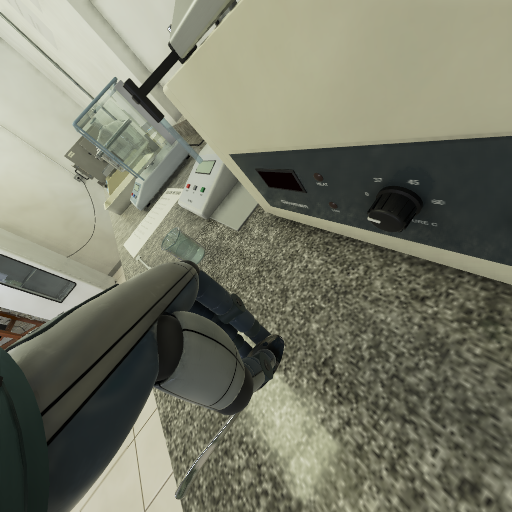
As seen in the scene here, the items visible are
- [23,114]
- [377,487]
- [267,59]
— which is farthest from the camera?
[23,114]

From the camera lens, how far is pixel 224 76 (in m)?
0.16

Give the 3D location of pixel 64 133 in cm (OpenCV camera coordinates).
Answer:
(-251.9, -161.2, 283.6)

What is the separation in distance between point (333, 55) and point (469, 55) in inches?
2.09

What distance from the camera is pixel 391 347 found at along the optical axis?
18.8cm

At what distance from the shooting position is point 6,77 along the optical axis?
2.44 m

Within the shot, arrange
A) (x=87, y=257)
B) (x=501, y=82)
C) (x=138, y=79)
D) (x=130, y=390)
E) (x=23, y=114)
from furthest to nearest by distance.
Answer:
(x=87, y=257)
(x=23, y=114)
(x=138, y=79)
(x=501, y=82)
(x=130, y=390)

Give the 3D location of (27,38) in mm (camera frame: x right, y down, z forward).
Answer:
(-1777, -1691, 1676)

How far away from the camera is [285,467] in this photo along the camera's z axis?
0.19 metres

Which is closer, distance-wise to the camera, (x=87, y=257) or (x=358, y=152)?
(x=358, y=152)

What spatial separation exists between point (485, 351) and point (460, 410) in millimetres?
45

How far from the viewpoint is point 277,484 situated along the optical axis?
7.32 inches

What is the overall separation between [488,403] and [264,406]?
0.18 metres

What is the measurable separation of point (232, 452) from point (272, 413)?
59 mm

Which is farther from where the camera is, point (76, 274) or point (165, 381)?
point (76, 274)

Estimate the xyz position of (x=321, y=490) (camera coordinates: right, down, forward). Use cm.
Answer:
(5.1, 18.3, 16.8)

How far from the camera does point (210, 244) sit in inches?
18.28

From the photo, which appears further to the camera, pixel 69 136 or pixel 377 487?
pixel 69 136

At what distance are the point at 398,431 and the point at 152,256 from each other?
0.63m

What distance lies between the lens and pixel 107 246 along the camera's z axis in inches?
138.95

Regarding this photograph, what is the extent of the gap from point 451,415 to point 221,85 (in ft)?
0.97

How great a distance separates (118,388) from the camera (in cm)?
5.3

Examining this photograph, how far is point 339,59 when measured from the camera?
0.337 feet
